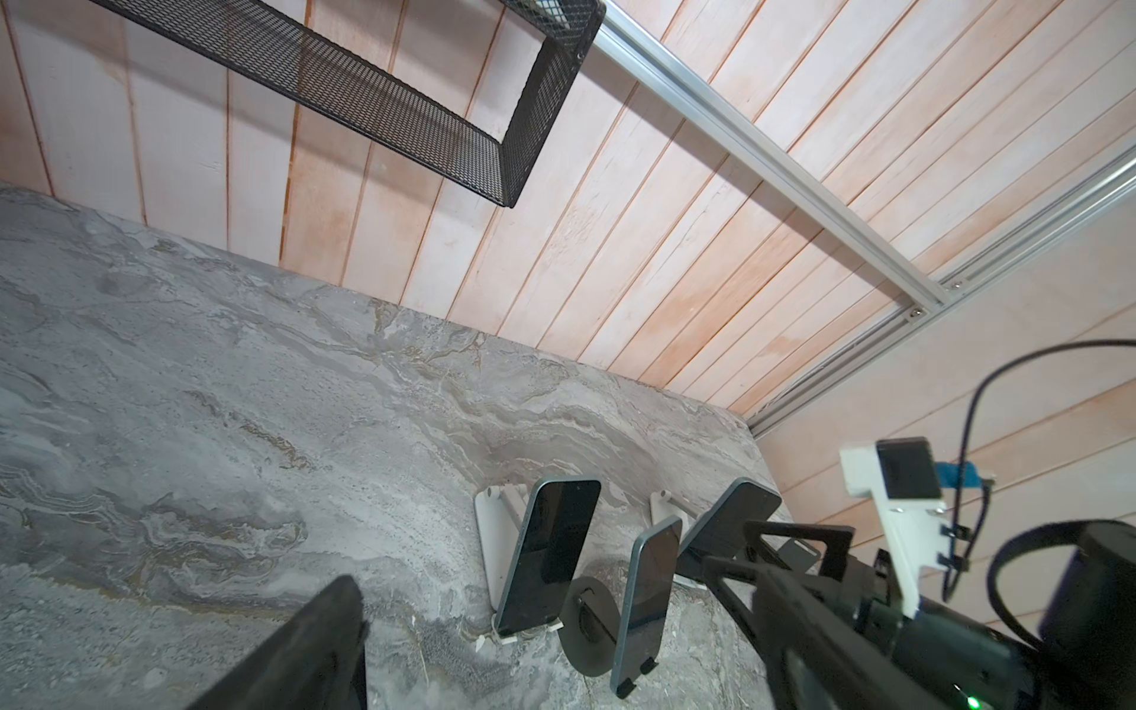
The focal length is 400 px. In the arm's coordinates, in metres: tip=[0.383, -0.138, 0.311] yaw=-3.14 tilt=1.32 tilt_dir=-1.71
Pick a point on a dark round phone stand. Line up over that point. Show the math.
Dark round phone stand: pixel (590, 621)
Going straight down, the gripper lands: below the image
Offset right in the image ~ 0.210 m
Offset up in the image ~ 0.098 m
Image right, in the arm's axes = (cos(yaw), sin(yaw)) = (cos(-3.14), sin(-3.14)) = (-1.000, -0.002)
Image up, in the arm's axes = (-sin(yaw), cos(yaw)) = (0.002, -1.000)
Move = offset right * image right + offset up * image up = 0.210 * (-1.000, -0.002) + 0.098 * (0.002, -1.000) = (-0.210, -0.098) m
Target = tip + move = (0.383, -0.138) + (-0.210, -0.098) = (0.173, -0.236) m
Length of the move = sqrt((-0.210)**2 + (-0.098)**2) = 0.232 m
Lined up before moving (within 0.02 m)? 0.232 >= 0.02, so no
